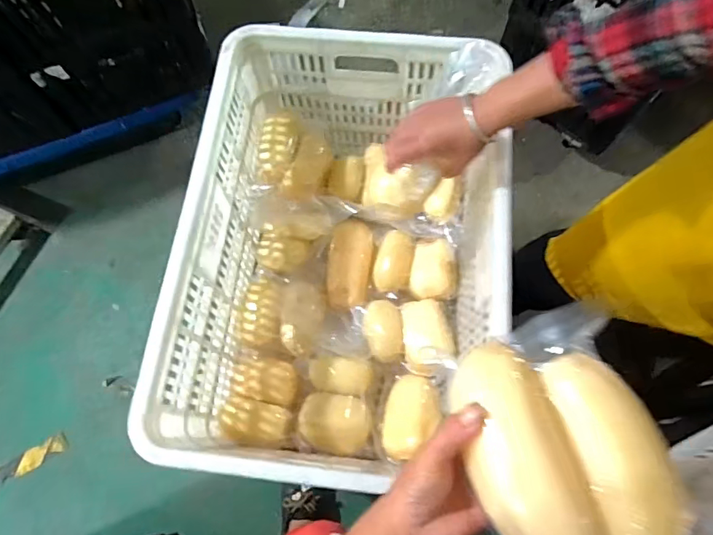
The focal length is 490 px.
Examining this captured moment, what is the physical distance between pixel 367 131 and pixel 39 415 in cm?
111.0

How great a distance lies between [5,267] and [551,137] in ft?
5.166

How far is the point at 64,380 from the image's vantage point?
4.243 feet

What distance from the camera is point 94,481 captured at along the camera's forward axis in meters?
1.229

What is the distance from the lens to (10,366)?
50.35 inches

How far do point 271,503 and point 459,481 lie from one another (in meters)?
1.105

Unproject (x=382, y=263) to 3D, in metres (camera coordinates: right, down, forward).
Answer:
(0.044, -0.007, 0.850)

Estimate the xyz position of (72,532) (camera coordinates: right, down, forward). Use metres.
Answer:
(-0.680, 0.634, 1.175)

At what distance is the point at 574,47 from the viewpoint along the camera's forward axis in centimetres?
44.6

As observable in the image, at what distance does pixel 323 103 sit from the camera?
85.6 cm

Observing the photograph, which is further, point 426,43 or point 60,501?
point 60,501

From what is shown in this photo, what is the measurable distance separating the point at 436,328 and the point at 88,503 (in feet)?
3.333

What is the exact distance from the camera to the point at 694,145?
567 mm

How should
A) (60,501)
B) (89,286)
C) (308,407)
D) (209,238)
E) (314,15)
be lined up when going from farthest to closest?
1. (314,15)
2. (89,286)
3. (60,501)
4. (308,407)
5. (209,238)

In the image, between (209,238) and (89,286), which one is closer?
(209,238)

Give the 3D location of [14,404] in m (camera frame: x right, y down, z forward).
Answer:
(-0.876, 0.350, 1.259)

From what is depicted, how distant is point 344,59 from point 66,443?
3.806ft

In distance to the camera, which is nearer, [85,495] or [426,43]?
[426,43]

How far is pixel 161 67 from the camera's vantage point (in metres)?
1.232

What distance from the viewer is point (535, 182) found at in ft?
4.584

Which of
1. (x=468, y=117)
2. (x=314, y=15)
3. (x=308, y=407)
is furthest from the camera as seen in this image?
(x=314, y=15)

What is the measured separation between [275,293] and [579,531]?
614 millimetres

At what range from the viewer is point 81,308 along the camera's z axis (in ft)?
4.370
